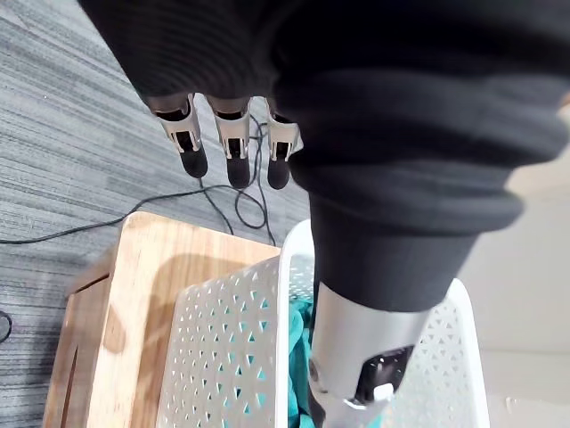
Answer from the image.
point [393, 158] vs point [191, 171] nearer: Point [393, 158]
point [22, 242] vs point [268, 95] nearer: Point [268, 95]
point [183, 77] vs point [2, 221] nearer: Point [183, 77]
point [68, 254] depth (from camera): 56 centimeters
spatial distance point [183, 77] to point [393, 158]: 7 centimeters
